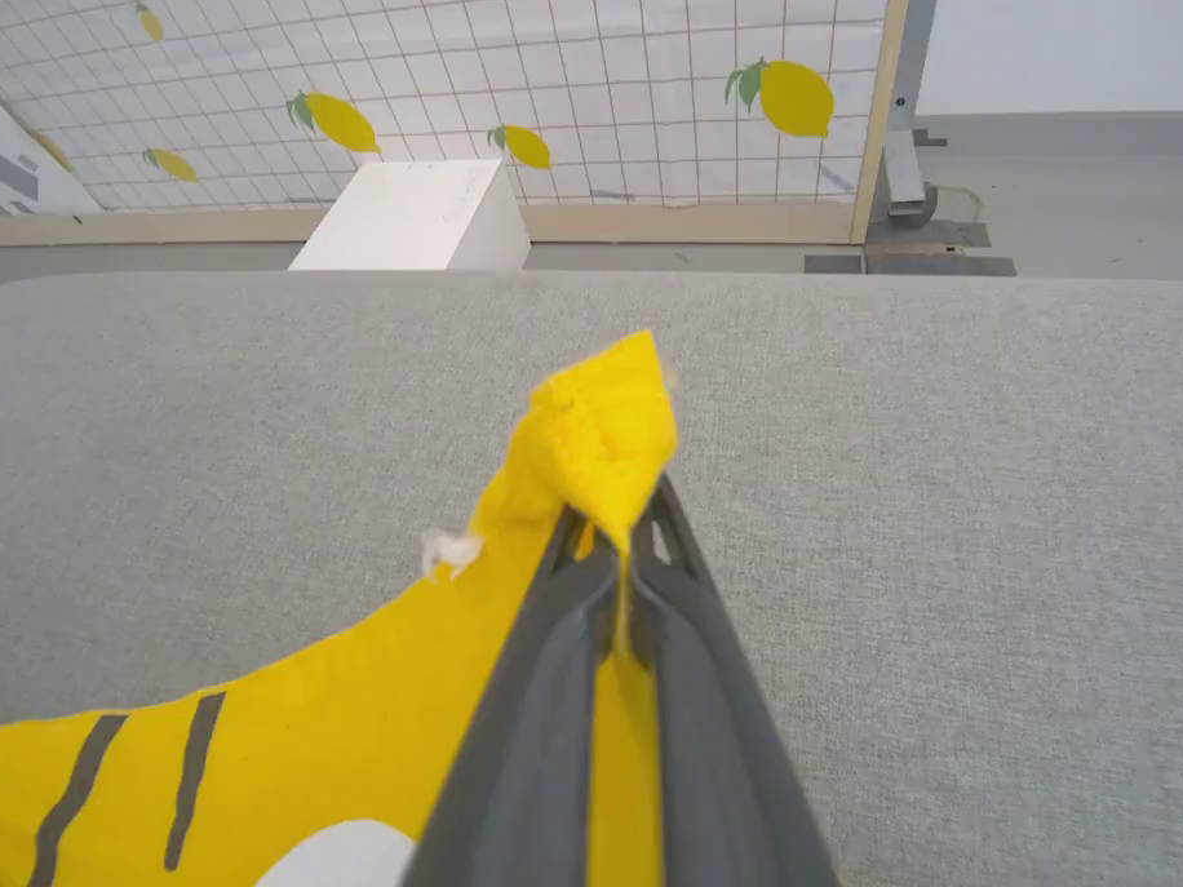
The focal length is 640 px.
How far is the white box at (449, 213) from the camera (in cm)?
85.2
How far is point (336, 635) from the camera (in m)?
0.229
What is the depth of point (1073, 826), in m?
0.174
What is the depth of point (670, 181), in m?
0.828
